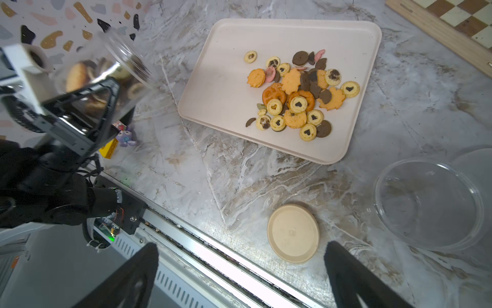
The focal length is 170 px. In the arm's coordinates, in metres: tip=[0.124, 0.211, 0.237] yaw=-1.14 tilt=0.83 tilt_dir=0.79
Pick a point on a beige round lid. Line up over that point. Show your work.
Beige round lid: at (293, 230)
Going straight down, the gripper lands at: (288, 224)
Error right in the picture ≈ 0.006 m
Error up in the picture ≈ -0.008 m
Picture right, in the arm's axes = (cos(yaw), sin(yaw)) = (cos(-1.14), sin(-1.14)) = (0.418, -0.909)
Picture up, in the arm's axes = (-sin(yaw), cos(yaw)) = (0.909, 0.418)
Move = error right * picture right + error up * picture up = 0.006 * (0.418, -0.909) + (-0.008) * (0.909, 0.418) = (-0.005, -0.009) m
Target = tip + move = (0.124, 0.211) + (-0.005, -0.009) = (0.119, 0.202) m
Distance to move = sqrt((-0.005)^2 + (-0.009)^2) = 0.010 m
Lined up before the move (within 0.02 m)? 0.010 < 0.02, so yes
